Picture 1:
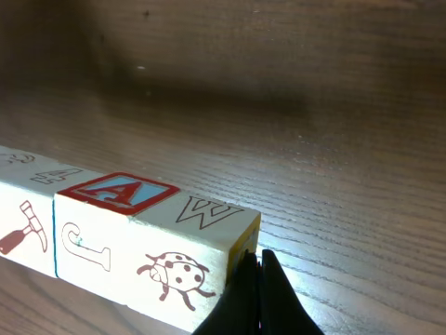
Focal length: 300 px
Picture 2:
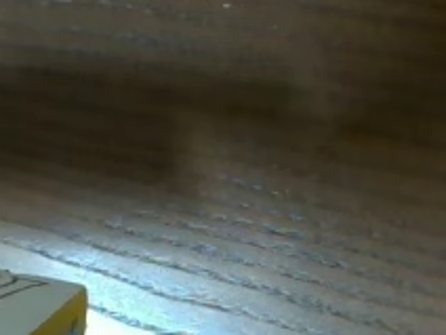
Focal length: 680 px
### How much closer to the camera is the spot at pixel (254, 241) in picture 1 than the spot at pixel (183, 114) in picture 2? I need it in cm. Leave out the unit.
4.8

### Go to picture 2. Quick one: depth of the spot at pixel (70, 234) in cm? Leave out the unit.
15.3

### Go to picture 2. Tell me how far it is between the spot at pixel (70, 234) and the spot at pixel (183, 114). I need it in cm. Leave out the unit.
3.8

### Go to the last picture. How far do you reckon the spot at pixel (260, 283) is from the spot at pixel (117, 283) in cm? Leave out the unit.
3.1

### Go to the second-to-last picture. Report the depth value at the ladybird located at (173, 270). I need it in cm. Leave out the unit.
8.8

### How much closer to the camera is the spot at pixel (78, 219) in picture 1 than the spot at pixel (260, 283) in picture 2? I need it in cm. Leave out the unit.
4.9

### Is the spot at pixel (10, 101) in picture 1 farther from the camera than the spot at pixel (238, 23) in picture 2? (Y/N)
Y

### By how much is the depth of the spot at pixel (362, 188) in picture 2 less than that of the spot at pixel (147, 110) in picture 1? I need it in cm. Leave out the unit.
6.5

